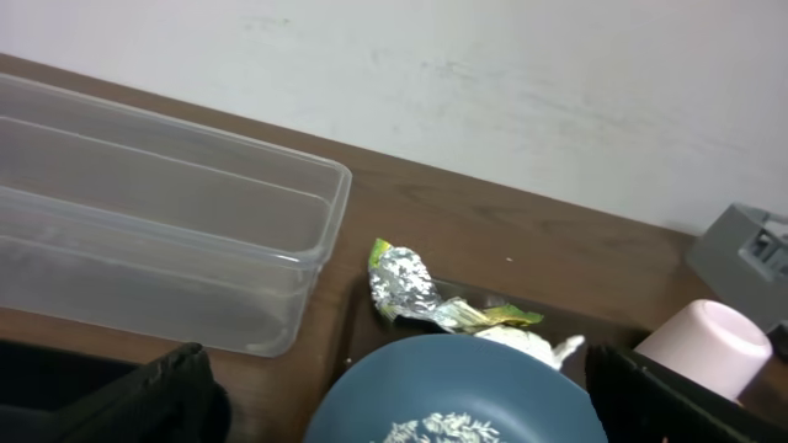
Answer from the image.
To center on the dark-blue bowl near [461, 375], the arm must translate right.
To center on the white cup near [709, 343], the arm must translate right.
Along where the gripper points, the separation between its tips and the dark-blue bowl near [461, 375] is 12.2 cm.
To be level with the white cup near [709, 343], the gripper must still advance 15.3 cm.
